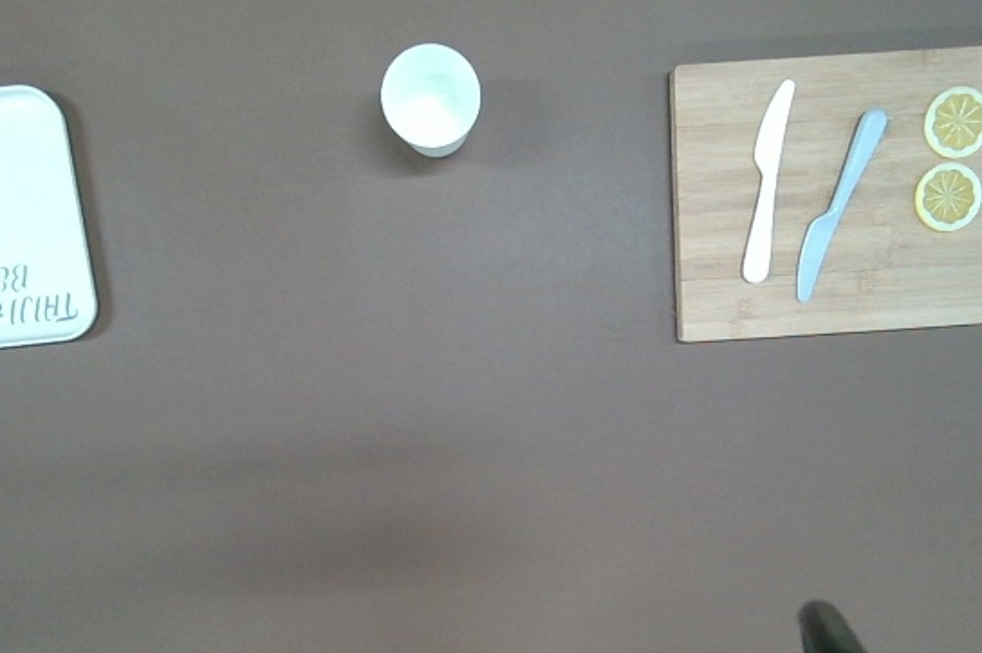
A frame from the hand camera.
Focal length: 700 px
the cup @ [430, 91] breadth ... 7.6 centimeters
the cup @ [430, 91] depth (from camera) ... 55.0 centimeters
